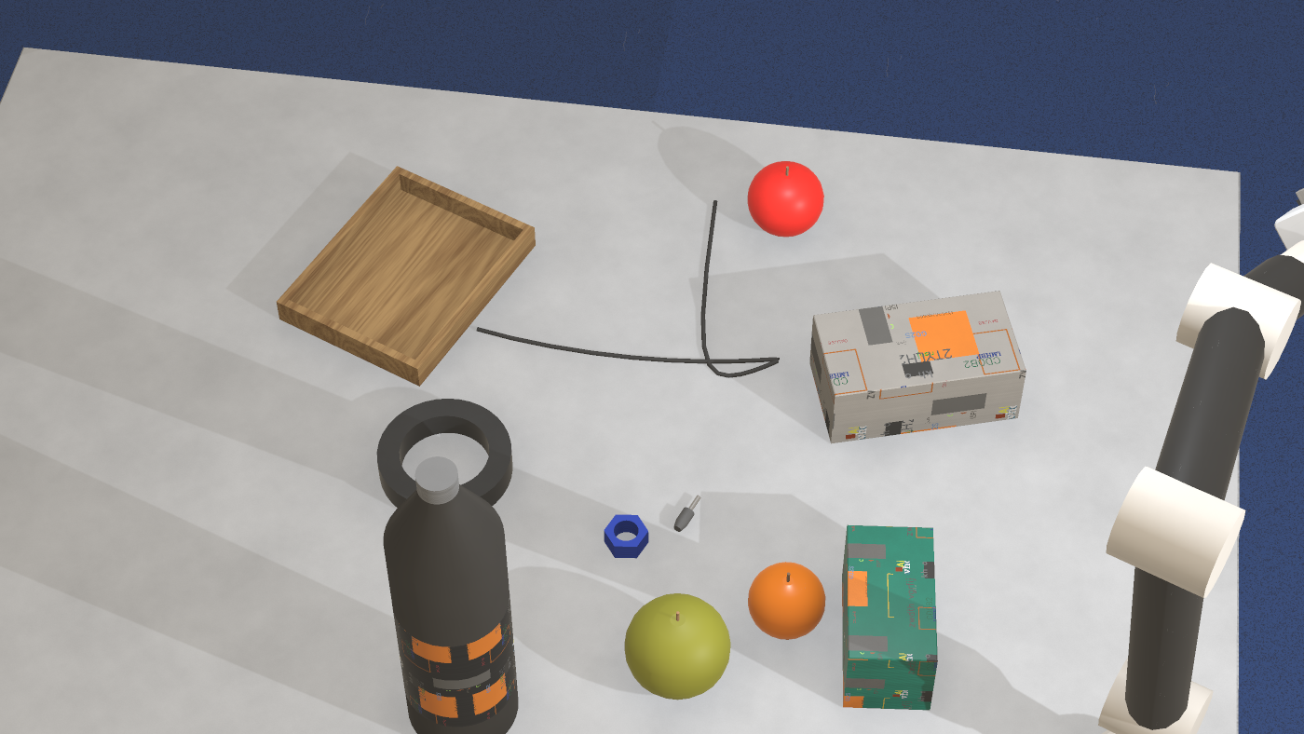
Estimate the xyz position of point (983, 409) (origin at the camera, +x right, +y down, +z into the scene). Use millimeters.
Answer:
(284, 36, 2197)

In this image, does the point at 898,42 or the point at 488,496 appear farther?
the point at 898,42

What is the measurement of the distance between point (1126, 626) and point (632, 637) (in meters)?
0.408

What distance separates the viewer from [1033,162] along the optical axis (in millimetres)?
2404

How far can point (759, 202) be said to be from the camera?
90.92 inches

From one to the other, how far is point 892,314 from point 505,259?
35.5 centimetres

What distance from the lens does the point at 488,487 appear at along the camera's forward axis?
214.2 cm

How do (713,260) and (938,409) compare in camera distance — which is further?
(713,260)

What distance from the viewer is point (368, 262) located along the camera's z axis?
7.629ft

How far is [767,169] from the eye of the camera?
2.320m

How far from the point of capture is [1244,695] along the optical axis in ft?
9.004

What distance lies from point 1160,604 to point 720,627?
0.473 metres

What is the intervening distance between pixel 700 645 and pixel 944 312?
0.400 metres

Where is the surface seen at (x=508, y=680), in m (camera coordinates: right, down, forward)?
(-0.111, 0.241, 1.974)

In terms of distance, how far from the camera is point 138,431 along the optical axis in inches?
86.99

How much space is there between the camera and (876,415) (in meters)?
2.178

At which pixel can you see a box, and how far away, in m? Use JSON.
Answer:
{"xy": [916, 366], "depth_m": 2.166}
